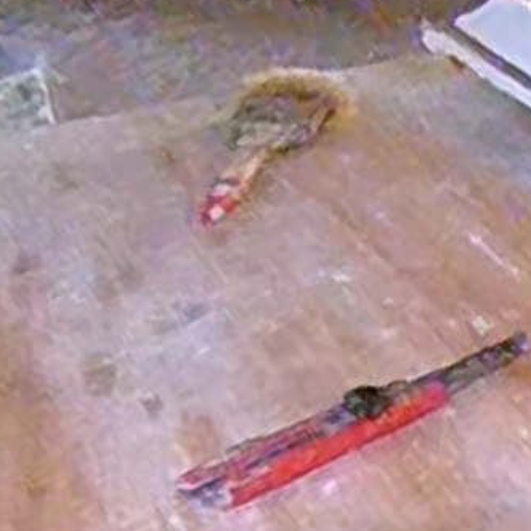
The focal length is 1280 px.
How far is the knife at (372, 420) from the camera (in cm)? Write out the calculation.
Opposite edges: (188, 499), (526, 337)
True size parallel to the image plane ≈ 18.2 cm
Apparent size = sqrt((526 - 188)^2 + (499 - 337)^2) = 375 px
Depth = focal length * true size / apparent size = 1280 * 18.2 / 375 = 62.1 cm
